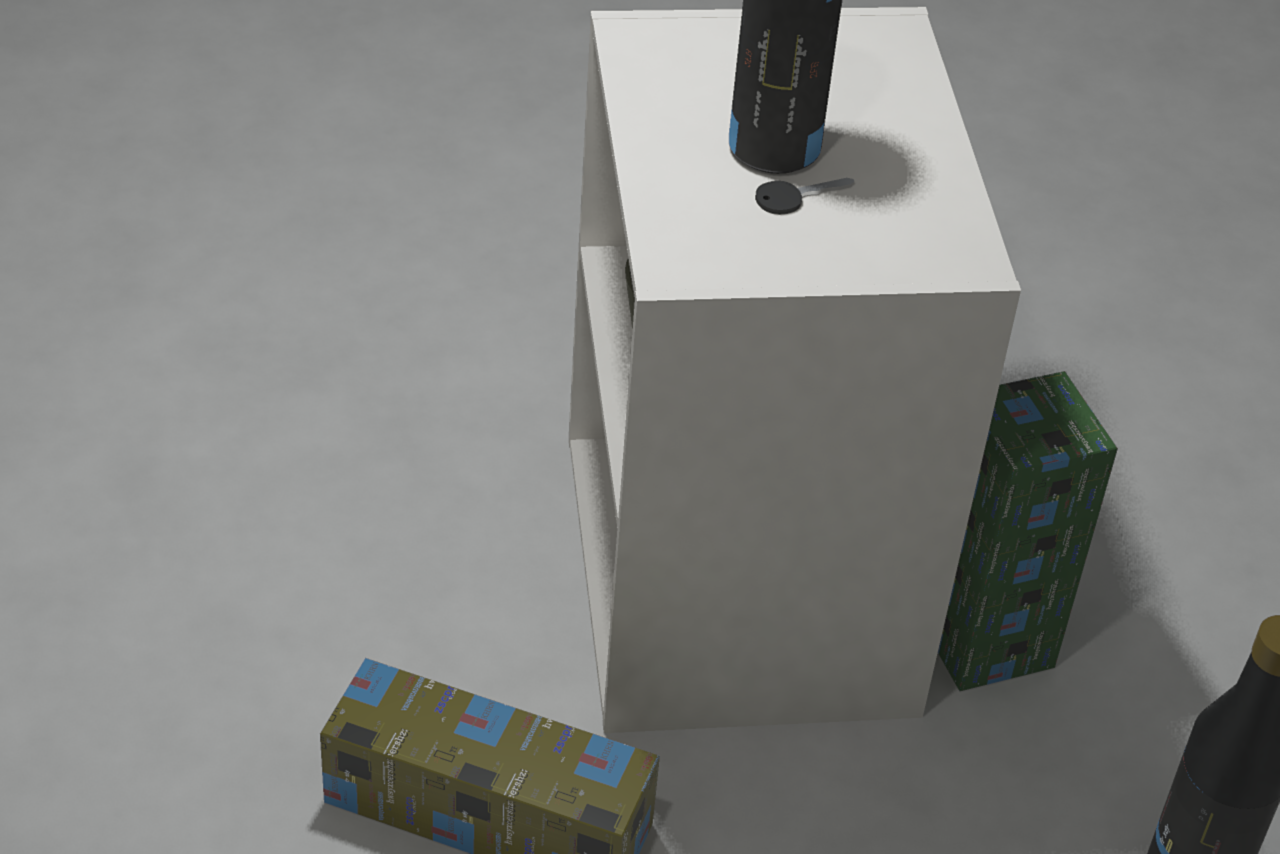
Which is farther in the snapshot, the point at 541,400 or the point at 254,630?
the point at 541,400

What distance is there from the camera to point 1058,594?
4.856ft

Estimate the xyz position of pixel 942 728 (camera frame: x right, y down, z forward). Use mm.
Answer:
(195, 194, 1497)

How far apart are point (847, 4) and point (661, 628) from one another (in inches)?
33.46

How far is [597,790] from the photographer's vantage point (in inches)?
53.56

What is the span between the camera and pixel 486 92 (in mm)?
1953

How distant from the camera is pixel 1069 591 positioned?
148.2cm

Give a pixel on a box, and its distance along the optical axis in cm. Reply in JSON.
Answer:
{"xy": [1026, 532], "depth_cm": 142.2}

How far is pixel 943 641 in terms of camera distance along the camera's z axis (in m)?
1.528

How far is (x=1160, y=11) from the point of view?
6.887 feet

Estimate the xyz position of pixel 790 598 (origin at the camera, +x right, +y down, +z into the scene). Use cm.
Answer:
(9.1, 10.4, 140.5)

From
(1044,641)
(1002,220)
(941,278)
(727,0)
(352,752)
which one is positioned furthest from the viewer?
(727,0)

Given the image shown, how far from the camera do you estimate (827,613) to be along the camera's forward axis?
4.655 feet

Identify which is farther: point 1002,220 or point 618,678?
point 1002,220

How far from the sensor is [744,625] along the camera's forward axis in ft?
4.653

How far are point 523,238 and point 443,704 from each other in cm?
52.7

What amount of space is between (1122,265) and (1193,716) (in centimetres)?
45.3

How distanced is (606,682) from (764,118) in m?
0.382
